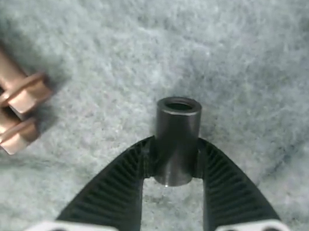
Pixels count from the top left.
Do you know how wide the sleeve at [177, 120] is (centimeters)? It's about 1.7 cm across.
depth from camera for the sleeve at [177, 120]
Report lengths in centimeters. Approximately 9.9 cm.
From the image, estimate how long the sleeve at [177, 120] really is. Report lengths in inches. Somewhere around 1.5 in.
